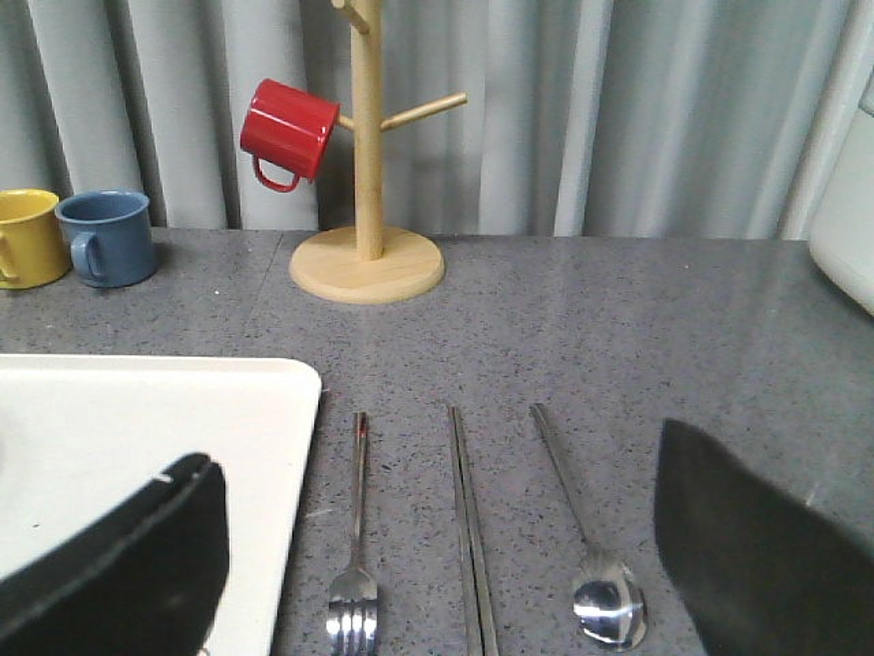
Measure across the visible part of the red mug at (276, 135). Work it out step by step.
Real size ≈ 7.1 cm
Endpoints: (243, 123), (322, 153)
Size in the image = √((322 - 243)² + (153 - 123)²) = 85 px
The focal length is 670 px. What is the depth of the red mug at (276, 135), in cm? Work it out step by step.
Depth = focal length · real size / size in the image = 670 · 7.1 / 85 = 56.0 cm
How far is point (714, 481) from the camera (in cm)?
9.6
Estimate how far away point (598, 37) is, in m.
0.633
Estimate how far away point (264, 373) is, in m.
0.495
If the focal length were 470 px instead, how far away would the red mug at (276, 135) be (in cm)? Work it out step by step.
Depth = focal length · real size / size in the image = 470 · 7.1 / 85 = 39.3 cm
